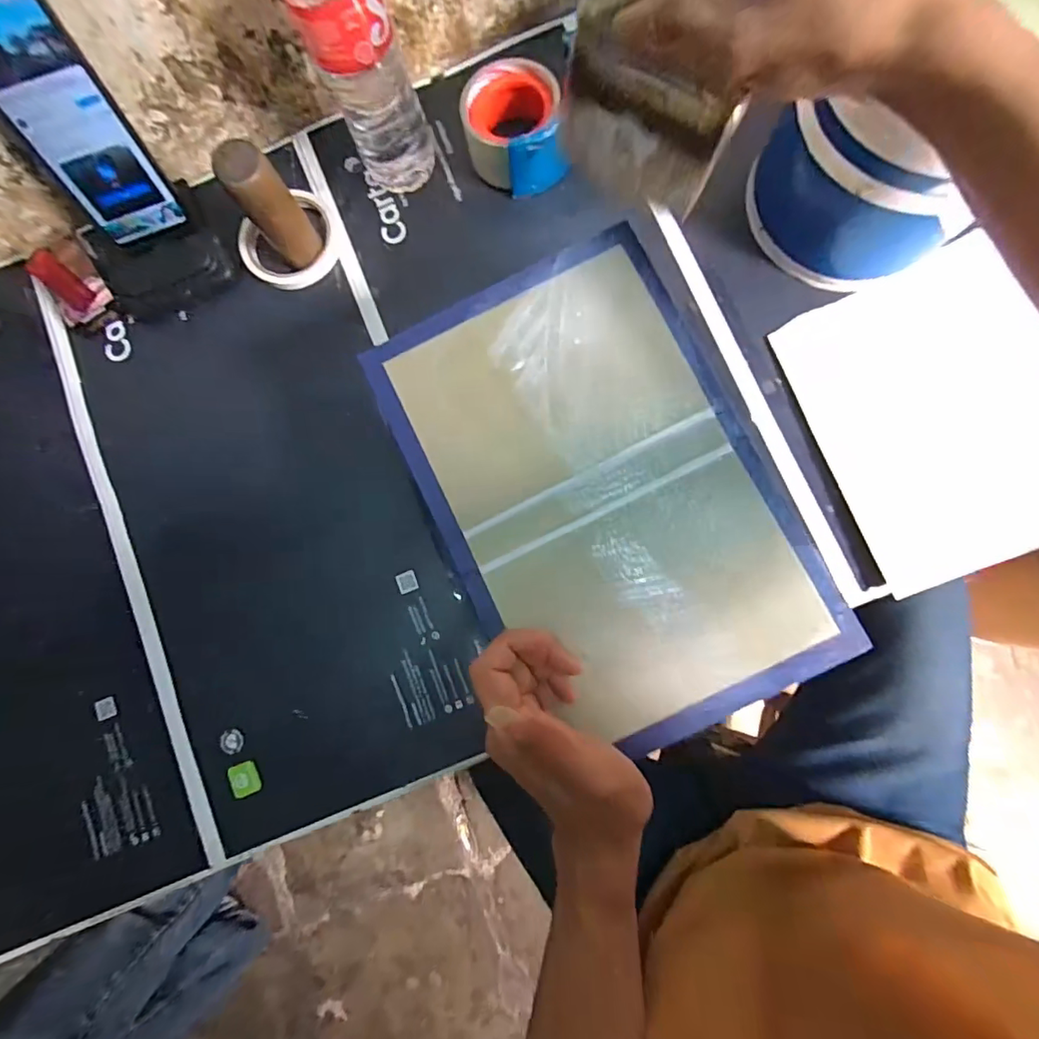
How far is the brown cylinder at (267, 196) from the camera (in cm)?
43.5
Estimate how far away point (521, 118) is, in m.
0.428
